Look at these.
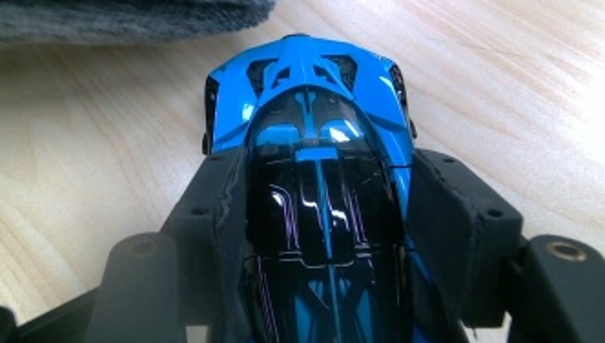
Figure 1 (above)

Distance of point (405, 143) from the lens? 10.4 cm
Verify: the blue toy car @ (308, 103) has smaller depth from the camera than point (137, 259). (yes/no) No
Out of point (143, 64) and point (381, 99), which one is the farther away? Point (143, 64)
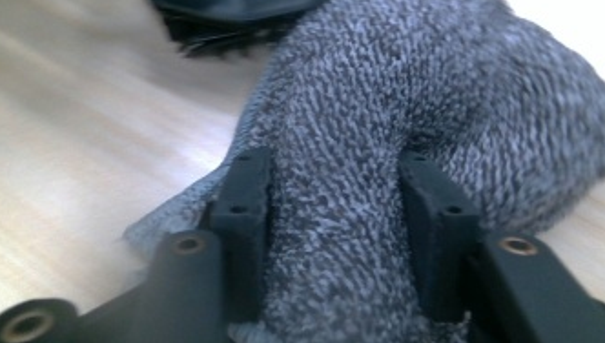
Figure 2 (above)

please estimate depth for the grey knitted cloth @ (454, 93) 9.2 cm
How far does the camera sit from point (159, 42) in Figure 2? 13.9 cm
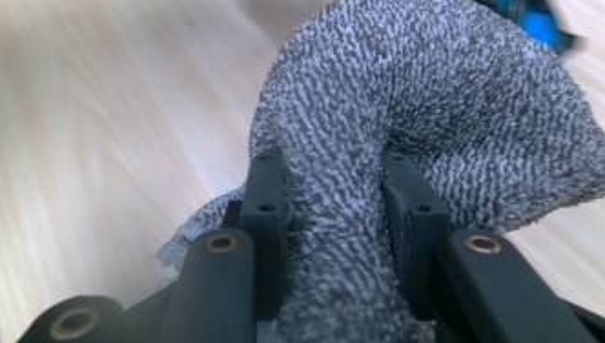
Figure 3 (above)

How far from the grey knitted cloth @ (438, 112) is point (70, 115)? 20.5 cm
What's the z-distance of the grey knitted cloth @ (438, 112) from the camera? 10.1 cm
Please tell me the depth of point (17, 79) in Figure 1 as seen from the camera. 15.4 cm
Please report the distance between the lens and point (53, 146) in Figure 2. 12.1 cm
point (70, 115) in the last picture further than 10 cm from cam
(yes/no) Yes
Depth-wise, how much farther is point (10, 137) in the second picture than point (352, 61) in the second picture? 2.9 cm
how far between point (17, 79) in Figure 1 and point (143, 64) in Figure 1 5.0 cm
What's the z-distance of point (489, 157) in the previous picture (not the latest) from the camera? 9.0 cm
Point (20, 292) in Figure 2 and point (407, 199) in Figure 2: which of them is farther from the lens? Point (20, 292) in Figure 2
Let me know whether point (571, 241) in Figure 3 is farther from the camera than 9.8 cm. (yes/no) Yes
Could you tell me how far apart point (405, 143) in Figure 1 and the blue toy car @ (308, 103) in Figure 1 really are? 2.9 cm
